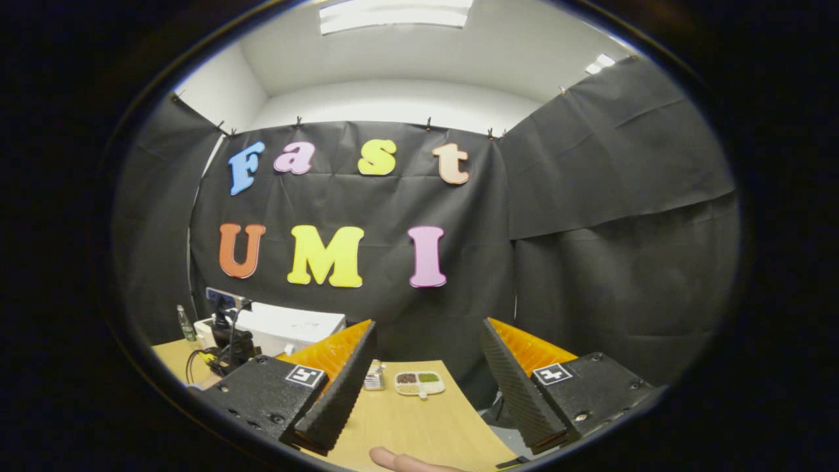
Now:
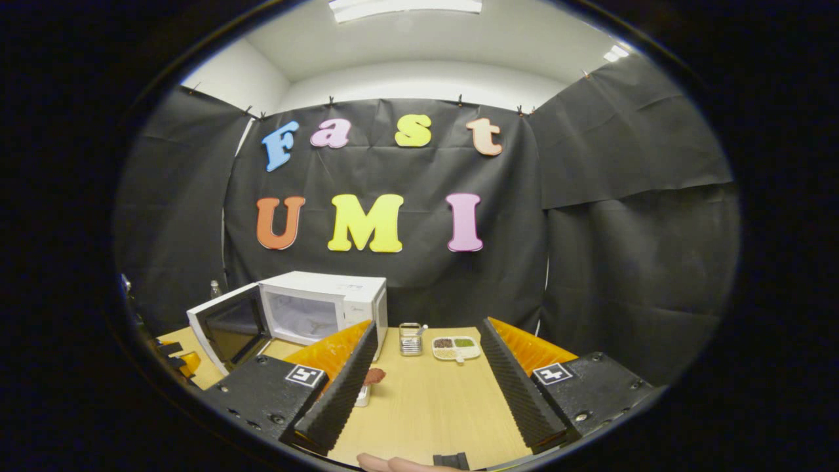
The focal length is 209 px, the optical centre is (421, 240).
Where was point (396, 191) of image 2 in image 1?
[357, 223]
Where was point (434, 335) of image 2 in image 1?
[397, 369]
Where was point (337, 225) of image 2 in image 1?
[296, 257]
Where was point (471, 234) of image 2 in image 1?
[434, 269]
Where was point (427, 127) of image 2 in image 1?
[392, 154]
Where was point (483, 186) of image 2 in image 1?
[448, 217]
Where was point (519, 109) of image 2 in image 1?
[490, 132]
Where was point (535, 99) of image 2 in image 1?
[509, 121]
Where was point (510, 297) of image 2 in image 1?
[476, 330]
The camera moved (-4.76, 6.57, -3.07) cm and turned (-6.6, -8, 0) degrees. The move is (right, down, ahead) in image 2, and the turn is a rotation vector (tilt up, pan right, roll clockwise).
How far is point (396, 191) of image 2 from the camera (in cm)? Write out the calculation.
Same point in image 1: (357, 223)
Lens distortion: too large to triangulate
Depth ≈ 95.9 cm
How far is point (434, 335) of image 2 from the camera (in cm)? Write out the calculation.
Same point in image 1: (397, 369)
Lens distortion: too large to triangulate
Depth ≈ 78.9 cm
